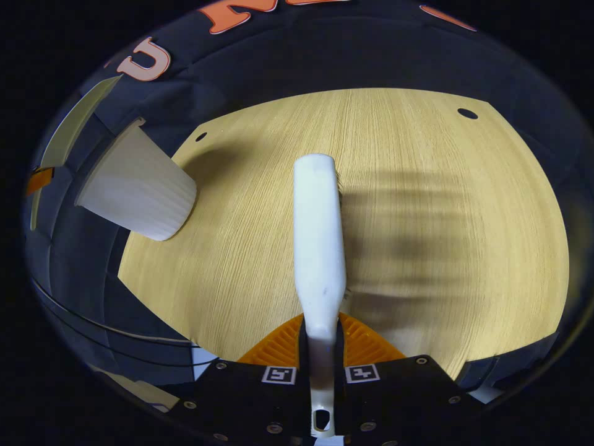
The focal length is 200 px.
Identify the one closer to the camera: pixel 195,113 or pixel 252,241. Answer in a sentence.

The nearer one is pixel 252,241.

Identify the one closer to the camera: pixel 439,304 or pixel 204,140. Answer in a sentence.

The nearer one is pixel 439,304.

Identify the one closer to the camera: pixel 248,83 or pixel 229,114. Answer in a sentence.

The nearer one is pixel 248,83.

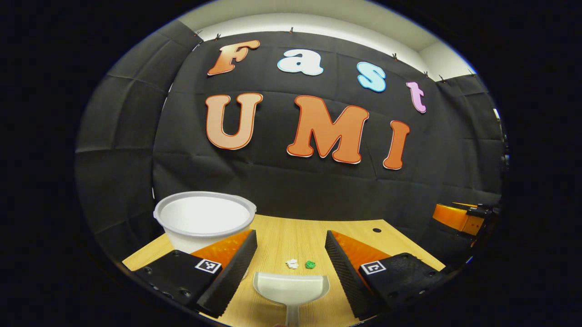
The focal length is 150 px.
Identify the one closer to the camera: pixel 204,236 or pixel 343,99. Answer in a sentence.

The nearer one is pixel 204,236.

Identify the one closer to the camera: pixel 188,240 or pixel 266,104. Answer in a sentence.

The nearer one is pixel 188,240.

